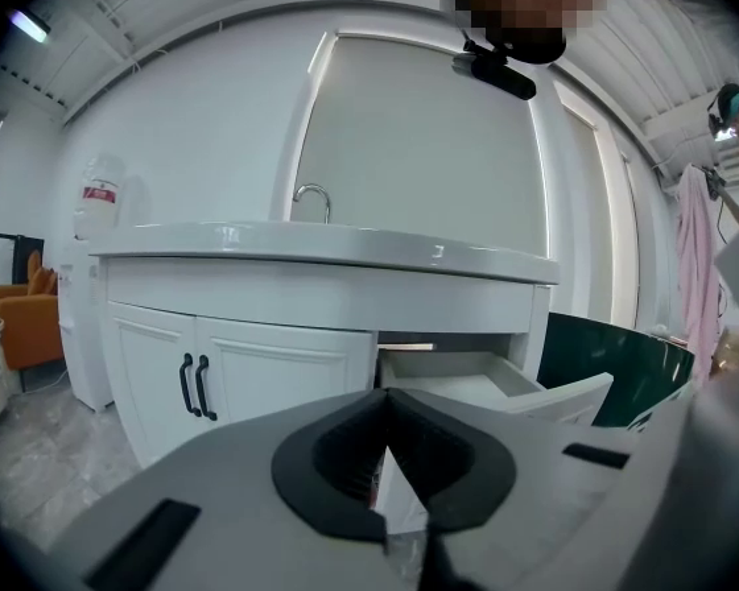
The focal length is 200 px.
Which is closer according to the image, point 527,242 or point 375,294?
point 375,294

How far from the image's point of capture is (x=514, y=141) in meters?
0.888

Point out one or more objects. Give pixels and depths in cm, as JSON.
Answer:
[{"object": "sink counter", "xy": [320, 242], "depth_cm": 25.2}]

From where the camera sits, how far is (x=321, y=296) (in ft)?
0.915

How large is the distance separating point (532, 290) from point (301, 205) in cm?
96.0

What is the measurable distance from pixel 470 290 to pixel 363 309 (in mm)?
169

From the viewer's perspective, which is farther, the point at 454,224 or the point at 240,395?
the point at 454,224

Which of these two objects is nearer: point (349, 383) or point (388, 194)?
point (349, 383)

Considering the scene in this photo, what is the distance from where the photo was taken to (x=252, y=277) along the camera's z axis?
272mm

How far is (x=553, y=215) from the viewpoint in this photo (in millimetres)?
894

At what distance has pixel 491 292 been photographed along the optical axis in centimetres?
29.2

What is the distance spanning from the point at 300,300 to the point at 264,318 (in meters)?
0.062

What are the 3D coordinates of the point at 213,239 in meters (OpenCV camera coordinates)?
(-0.220, -0.078, 0.238)

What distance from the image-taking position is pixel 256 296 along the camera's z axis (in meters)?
0.274

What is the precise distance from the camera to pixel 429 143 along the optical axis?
2.886 ft

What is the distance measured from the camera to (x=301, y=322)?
0.280m

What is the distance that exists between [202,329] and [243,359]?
0.283 ft

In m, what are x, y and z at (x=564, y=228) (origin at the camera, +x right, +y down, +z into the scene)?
(1.142, -0.400, 0.836)
